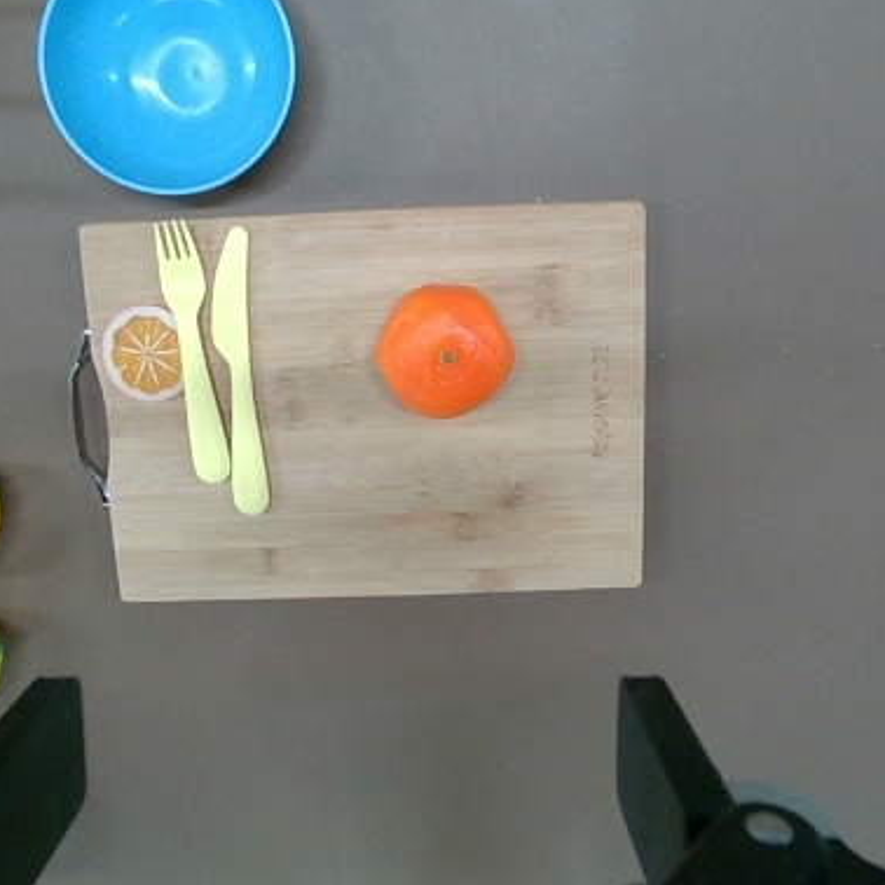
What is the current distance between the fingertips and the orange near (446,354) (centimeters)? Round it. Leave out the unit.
32
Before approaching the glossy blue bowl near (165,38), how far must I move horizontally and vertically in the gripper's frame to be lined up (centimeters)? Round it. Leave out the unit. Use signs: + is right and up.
[-13, 21]
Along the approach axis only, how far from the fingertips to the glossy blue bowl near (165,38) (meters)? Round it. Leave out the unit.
0.36
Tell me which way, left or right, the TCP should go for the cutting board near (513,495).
right
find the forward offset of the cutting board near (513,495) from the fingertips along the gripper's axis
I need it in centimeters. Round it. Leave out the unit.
39
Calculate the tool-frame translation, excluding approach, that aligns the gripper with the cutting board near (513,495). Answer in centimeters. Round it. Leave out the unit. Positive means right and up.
[7, -6]
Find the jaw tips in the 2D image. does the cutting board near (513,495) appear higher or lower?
higher
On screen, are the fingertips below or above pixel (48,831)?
above
